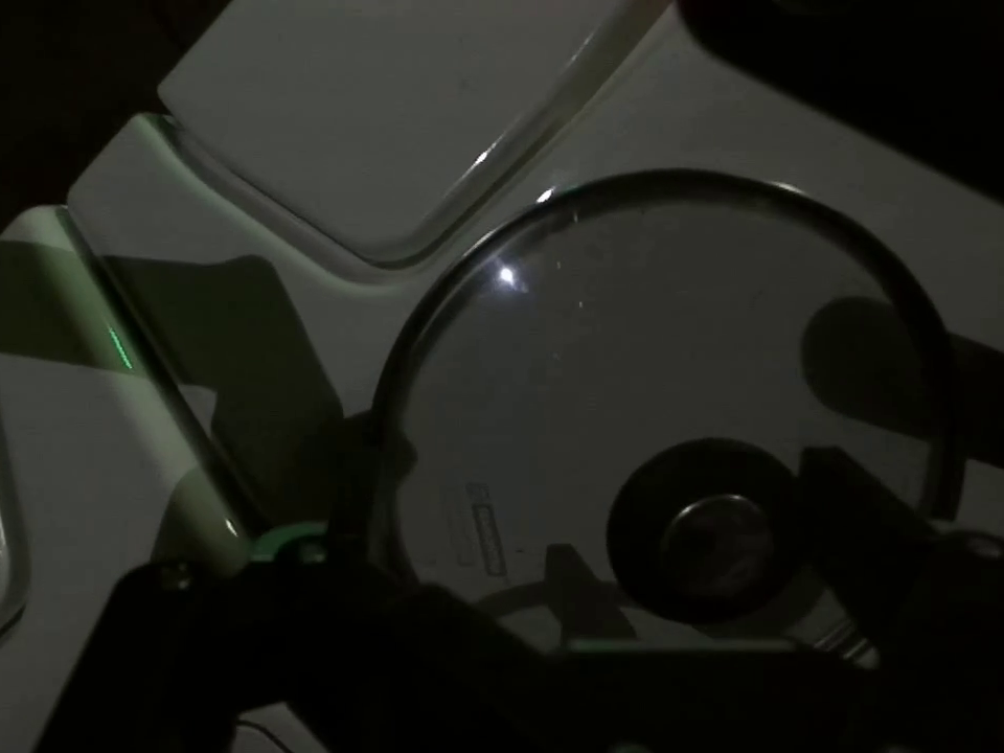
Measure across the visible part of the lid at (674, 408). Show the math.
Actual span ≈ 18.0 cm
Endpoints: (377, 411), (946, 406)
Apparent span = √((946 - 377)² + (411 - 406)²) = 569 px
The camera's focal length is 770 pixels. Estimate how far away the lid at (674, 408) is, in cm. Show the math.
Distance from the camera = focal length × actual span / apparent span = 770 × 18.0 / 569 = 24.4 cm
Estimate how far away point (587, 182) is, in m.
0.25
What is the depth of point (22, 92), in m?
1.23
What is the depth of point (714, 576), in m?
0.20
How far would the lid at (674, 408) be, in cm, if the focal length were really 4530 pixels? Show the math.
Distance from the camera = focal length × actual span / apparent span = 4530 × 18.0 / 569 = 143.3 cm
